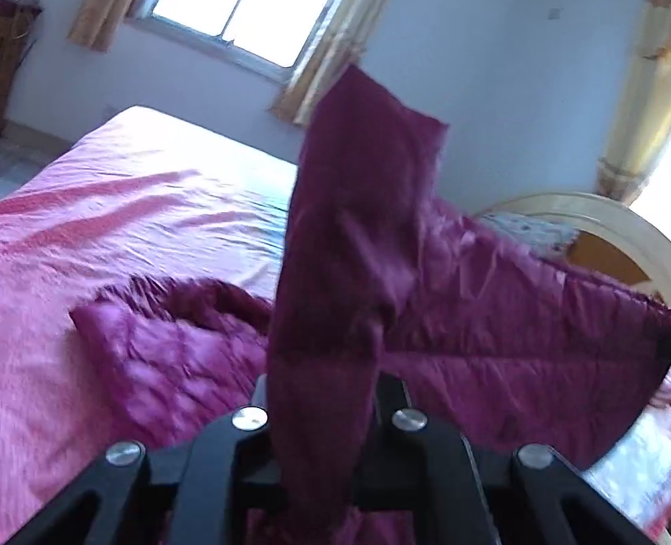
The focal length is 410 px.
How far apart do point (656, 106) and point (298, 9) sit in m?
1.99

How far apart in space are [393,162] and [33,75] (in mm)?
2411

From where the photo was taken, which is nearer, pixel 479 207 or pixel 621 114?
pixel 621 114

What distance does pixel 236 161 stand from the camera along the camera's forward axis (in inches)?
46.14

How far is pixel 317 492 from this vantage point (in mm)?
74

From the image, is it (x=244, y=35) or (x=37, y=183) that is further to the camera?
(x=244, y=35)

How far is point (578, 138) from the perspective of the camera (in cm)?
178.4

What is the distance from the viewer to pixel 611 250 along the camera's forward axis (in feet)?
4.84

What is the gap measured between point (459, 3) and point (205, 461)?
9.043ft

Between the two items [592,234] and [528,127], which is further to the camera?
[528,127]

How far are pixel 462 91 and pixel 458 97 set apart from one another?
51mm

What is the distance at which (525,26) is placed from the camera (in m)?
2.13

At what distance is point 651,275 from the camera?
4.180ft

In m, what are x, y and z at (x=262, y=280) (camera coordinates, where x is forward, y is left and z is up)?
(0.586, 0.105, -0.012)

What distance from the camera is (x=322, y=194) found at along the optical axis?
8.3cm

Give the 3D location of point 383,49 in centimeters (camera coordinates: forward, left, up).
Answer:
(211.7, -28.6, 128.8)

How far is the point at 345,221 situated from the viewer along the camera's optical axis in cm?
8.2

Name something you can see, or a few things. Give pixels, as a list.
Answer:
- large maroon quilted garment (477, 316)
